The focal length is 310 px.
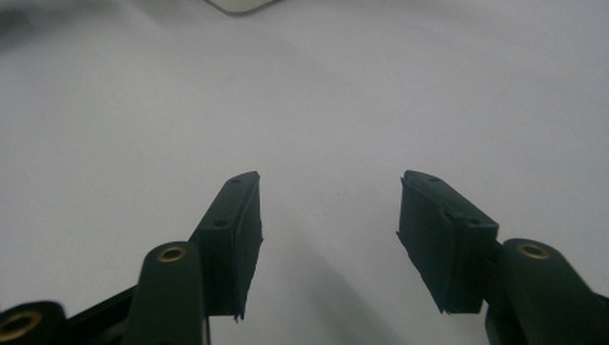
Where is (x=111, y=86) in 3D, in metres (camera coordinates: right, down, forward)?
(-0.147, -0.065, 0.236)

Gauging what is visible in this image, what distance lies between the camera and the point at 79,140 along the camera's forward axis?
0.663ft

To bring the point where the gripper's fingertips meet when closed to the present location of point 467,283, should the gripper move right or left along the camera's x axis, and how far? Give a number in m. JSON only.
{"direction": "right", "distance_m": 0.029}

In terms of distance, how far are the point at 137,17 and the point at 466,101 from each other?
0.306 metres

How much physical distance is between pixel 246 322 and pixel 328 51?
20.2 cm

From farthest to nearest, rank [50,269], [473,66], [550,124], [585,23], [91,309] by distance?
[585,23], [473,66], [550,124], [50,269], [91,309]

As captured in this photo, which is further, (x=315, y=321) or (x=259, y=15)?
(x=259, y=15)

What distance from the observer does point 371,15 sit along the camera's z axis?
27.8 centimetres

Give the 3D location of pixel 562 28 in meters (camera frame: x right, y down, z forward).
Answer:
(0.203, -0.113, 0.244)

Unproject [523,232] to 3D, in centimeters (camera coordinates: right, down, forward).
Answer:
(10.1, 2.8, 14.3)

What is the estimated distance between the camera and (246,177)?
0.097 meters

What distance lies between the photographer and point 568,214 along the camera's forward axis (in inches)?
5.76

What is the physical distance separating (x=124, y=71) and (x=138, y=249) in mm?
166

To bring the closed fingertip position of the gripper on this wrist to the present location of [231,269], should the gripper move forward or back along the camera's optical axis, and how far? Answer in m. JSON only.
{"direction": "back", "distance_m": 0.041}

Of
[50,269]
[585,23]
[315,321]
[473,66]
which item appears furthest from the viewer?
[585,23]

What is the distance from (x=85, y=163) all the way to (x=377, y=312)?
7.31 inches

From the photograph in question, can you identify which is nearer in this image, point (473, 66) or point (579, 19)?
point (473, 66)

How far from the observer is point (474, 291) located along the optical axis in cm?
7.2

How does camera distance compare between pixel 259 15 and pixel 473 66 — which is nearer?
pixel 473 66

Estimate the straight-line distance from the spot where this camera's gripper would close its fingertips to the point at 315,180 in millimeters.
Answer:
57

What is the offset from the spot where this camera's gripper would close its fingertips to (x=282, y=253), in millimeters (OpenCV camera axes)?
(-19, 31, 32)

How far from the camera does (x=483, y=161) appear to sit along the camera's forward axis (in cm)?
16.9

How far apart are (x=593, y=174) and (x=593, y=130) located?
0.035 meters

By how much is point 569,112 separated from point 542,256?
0.173 meters

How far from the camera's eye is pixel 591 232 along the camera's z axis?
0.460 ft

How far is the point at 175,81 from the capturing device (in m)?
0.235

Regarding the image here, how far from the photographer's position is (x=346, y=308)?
0.128 meters
